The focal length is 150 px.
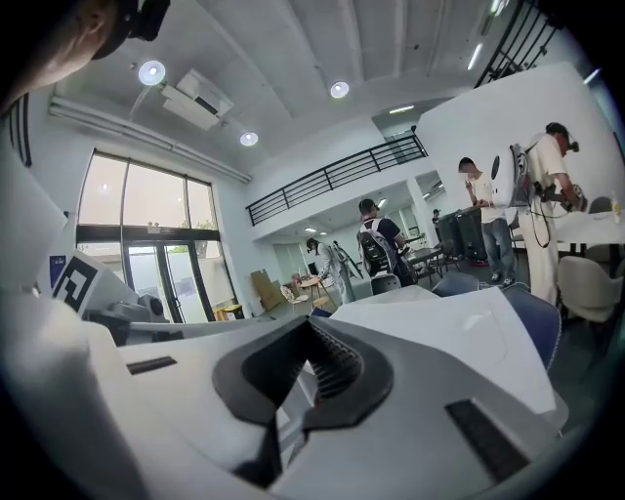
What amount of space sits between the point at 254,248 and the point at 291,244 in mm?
1606

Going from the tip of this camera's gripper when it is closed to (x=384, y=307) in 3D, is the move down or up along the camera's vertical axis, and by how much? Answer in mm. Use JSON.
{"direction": "down", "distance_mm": 105}

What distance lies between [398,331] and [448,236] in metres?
3.472

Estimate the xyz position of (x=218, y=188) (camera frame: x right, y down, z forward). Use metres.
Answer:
(-2.710, -1.699, 3.751)

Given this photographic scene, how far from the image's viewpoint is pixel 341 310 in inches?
16.98

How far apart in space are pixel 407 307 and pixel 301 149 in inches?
181.90

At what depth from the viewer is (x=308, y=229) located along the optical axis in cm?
494.8

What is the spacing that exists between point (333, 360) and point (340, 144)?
447.8 centimetres

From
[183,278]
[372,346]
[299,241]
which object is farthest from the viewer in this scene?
[299,241]

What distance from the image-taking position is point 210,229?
353.2 centimetres

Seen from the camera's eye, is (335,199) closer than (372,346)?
No

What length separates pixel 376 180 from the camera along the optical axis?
10.759 feet

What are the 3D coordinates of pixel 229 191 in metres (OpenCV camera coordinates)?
(-2.537, -1.729, 4.142)

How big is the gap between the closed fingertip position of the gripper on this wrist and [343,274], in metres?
2.288

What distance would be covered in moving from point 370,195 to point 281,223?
2567 millimetres

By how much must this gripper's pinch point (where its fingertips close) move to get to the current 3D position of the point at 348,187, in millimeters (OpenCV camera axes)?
(945, -1544, 3418)

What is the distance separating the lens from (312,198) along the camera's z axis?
152.84 inches

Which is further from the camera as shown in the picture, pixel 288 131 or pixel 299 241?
pixel 299 241

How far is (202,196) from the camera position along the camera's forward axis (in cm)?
354.8

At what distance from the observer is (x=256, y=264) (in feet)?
14.502

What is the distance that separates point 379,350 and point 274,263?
5373mm

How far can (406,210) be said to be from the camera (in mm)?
4235

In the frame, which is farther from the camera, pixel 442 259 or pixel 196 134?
pixel 196 134

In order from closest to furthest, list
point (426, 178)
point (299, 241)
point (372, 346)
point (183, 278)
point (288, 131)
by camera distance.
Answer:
point (372, 346) → point (183, 278) → point (426, 178) → point (288, 131) → point (299, 241)

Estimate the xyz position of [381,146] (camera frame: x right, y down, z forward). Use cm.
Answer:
(181.3, -258.0, 317.2)

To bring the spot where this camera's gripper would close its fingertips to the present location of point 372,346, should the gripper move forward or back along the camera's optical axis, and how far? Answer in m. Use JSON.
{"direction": "back", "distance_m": 0.038}

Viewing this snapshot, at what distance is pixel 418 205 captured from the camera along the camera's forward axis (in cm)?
299.8
